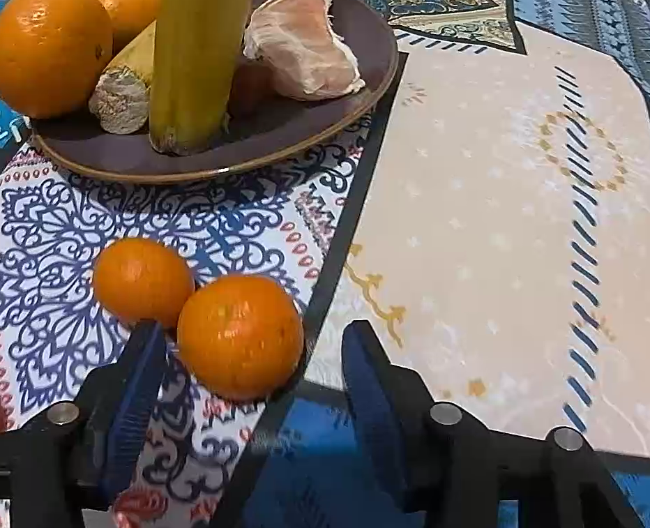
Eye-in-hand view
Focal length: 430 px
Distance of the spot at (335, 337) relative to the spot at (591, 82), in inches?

Estimated: 8.7 inches.

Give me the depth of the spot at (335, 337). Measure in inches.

It's 5.5 inches away.

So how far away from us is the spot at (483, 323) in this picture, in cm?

The spot at (483, 323) sits about 14.5 centimetres away.

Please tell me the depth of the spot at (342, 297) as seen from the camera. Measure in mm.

The spot at (342, 297) sits about 147 millimetres away.

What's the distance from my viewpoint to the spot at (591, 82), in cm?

It's 21.3 centimetres away.

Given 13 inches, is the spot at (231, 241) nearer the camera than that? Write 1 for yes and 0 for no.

1

